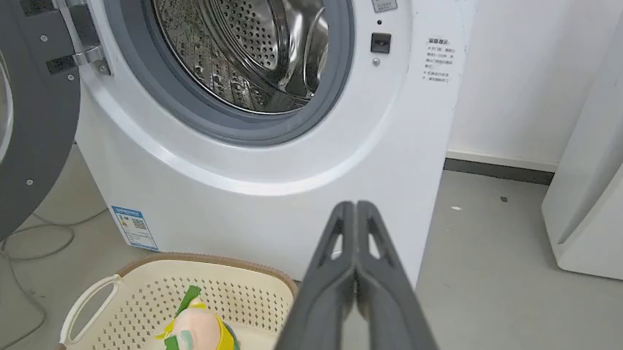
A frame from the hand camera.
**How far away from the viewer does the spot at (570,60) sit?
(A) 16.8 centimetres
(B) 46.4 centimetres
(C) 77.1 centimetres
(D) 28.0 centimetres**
C

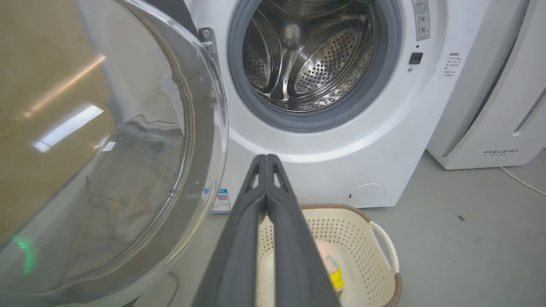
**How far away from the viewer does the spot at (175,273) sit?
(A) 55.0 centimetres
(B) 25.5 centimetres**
A

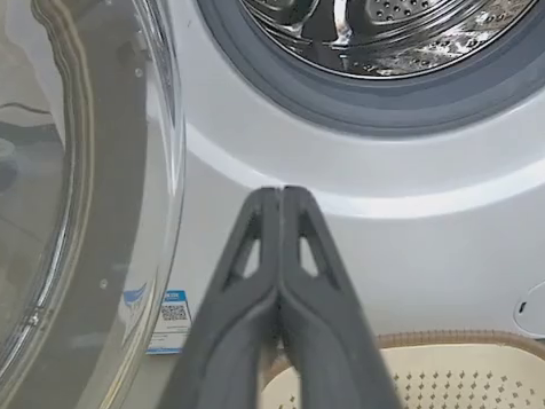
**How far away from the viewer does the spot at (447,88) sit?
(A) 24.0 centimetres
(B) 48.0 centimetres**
B

